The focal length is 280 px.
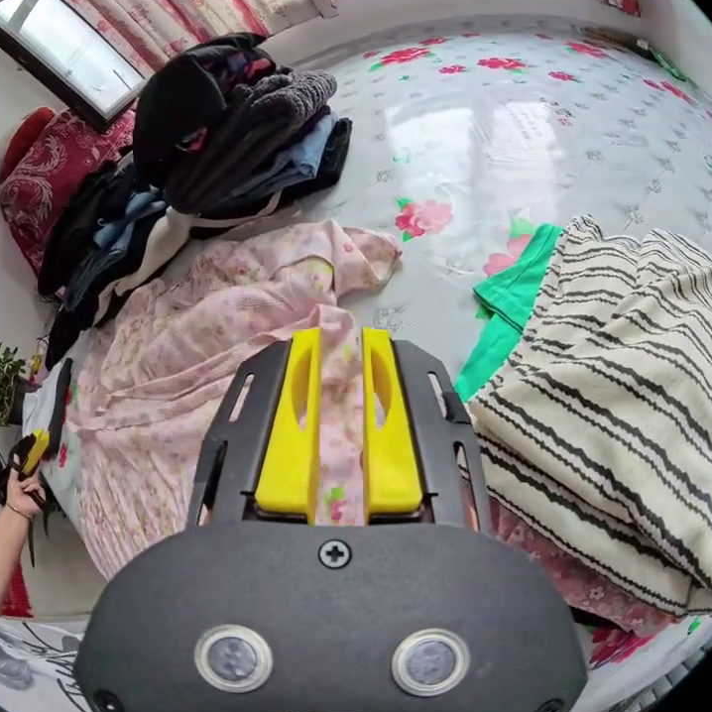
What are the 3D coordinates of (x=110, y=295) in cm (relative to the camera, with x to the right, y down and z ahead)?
(-64.7, -15.5, 54.4)

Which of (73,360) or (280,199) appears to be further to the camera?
(73,360)

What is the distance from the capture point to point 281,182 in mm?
419

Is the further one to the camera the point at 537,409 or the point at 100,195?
the point at 100,195

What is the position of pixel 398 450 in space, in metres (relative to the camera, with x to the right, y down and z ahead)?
(0.012, 0.025, 0.072)

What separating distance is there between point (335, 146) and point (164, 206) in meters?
0.530

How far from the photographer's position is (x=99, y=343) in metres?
0.593

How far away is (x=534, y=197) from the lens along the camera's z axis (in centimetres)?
30.9

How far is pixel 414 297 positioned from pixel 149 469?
46.2 centimetres

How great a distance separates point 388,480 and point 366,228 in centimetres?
38.3

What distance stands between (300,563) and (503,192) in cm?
44.9

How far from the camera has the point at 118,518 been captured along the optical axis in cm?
34.8

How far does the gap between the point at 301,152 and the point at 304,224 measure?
0.120 m

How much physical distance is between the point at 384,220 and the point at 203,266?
36.7 centimetres

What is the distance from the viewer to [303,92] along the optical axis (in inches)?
12.61

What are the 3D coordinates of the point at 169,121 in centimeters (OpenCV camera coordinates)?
(-28.7, -37.1, 27.6)

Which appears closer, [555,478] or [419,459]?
[419,459]

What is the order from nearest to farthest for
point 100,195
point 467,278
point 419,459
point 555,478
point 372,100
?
1. point 419,459
2. point 555,478
3. point 467,278
4. point 100,195
5. point 372,100

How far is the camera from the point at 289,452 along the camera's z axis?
70 mm

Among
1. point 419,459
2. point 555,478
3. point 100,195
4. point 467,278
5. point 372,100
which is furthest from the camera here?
point 372,100

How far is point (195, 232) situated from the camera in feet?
1.709

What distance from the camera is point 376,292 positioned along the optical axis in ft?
1.114

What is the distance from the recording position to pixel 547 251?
0.831ft
